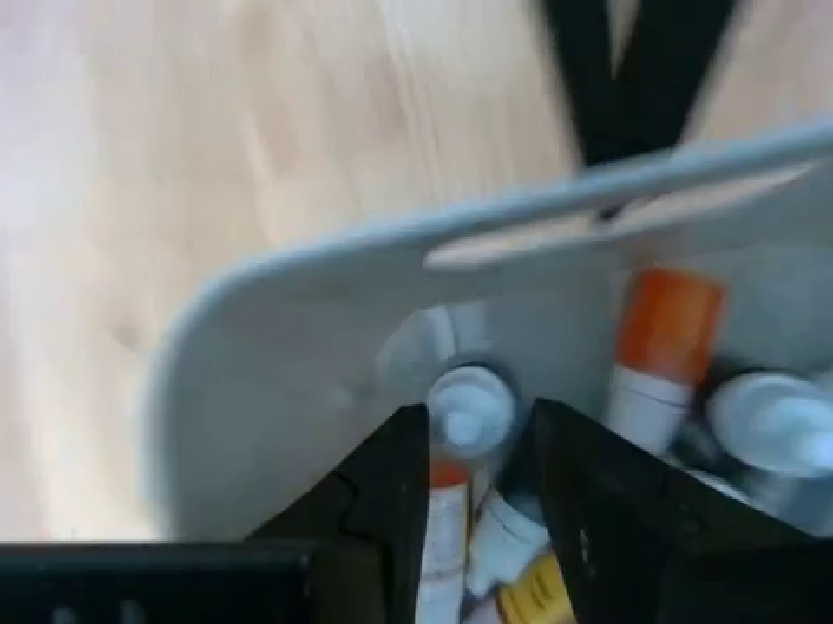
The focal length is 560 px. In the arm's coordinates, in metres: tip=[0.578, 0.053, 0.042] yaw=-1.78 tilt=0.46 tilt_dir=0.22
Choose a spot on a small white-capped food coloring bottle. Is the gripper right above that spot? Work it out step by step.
Small white-capped food coloring bottle: pixel (471, 408)
Spot straight below the gripper: (483, 410)
Error right in the image ~ -0.002 m
Error up in the image ~ 0.001 m
Image right, in the arm's axes = (cos(yaw), sin(yaw)) = (cos(-1.78), sin(-1.78)) = (-0.208, -0.978)
Image up, in the arm's axes = (-sin(yaw), cos(yaw)) = (0.978, -0.208)
Move = error right * image right + error up * image up = -0.002 * (-0.208, -0.978) + 0.001 * (0.978, -0.208) = (0.001, 0.002) m
Target = tip + move = (0.578, 0.053) + (0.001, 0.002) = (0.579, 0.055) m
Length of the move = sqrt(0.001**2 + 0.002**2) = 0.002 m
Lined up (within 0.02 m)? 0.002 < 0.02, so yes
